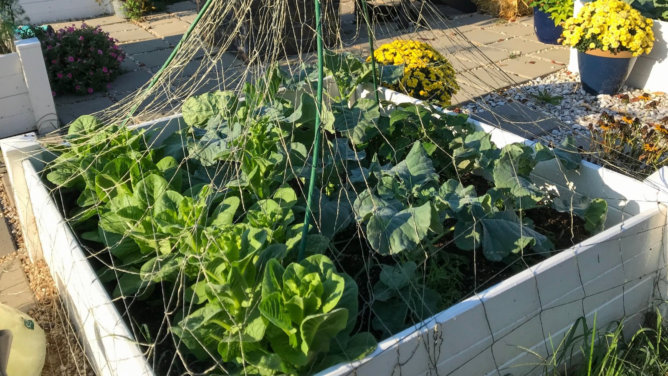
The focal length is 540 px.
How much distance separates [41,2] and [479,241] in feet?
22.5

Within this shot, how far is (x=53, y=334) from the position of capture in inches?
79.9

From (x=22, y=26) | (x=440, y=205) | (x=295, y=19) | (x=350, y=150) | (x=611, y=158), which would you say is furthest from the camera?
(x=295, y=19)

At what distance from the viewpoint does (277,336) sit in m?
1.31

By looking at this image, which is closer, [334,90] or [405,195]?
[405,195]

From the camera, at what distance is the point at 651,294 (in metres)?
1.87

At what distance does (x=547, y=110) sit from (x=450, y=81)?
0.62 m

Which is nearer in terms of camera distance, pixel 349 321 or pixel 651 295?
pixel 349 321

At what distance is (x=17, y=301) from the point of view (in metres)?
2.19

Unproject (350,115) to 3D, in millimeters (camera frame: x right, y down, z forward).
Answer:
(69, -297, 2186)

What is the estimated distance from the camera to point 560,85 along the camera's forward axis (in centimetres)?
436

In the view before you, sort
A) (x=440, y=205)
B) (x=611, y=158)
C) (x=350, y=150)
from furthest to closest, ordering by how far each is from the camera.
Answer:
(x=611, y=158) → (x=350, y=150) → (x=440, y=205)

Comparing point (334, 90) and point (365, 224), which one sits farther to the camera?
point (334, 90)

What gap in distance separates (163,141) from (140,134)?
0.85ft

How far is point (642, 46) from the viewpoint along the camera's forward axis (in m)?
3.91

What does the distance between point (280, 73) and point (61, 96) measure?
282 centimetres

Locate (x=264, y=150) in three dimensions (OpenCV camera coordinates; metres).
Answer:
(-0.25, -0.13, 1.90)

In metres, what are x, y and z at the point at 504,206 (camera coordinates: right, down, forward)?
(0.60, 0.06, 1.87)

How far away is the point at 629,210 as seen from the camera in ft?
6.20

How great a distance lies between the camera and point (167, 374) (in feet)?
4.20

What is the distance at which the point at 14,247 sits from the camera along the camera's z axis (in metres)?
2.56

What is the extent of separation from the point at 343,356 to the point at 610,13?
12.4 feet

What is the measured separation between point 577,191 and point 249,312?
1.38 meters
